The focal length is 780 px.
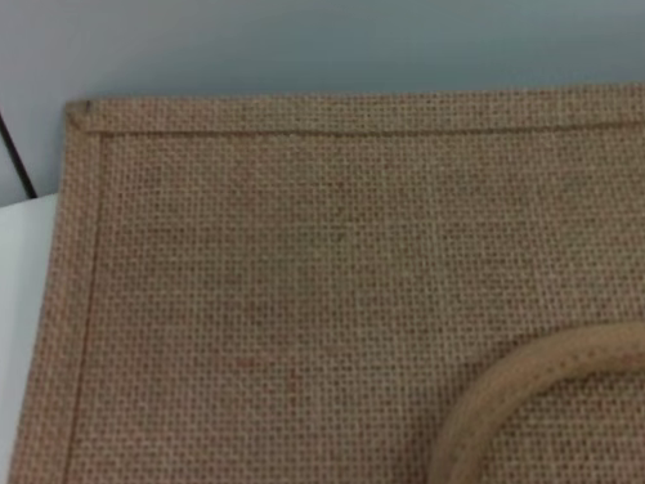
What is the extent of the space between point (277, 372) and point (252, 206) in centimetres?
5.2

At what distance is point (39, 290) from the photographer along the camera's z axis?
0.778 ft

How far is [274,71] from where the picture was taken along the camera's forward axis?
0.252 m

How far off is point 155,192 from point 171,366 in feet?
0.180

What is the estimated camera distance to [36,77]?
0.231 meters

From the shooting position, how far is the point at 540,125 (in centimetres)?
25.3

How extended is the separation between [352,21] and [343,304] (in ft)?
0.289

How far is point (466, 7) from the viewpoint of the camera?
0.823 feet

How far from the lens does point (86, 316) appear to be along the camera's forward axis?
0.728 feet

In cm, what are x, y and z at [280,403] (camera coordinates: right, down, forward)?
(-1.2, 4.4, 21.3)

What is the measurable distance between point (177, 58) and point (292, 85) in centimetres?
4.0

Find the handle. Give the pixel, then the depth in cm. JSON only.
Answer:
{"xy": [506, 384], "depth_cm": 21.4}

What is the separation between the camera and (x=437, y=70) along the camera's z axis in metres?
0.268

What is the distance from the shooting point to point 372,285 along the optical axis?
22.9 cm

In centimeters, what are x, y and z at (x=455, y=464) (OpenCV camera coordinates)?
(3.4, 5.8, 20.4)
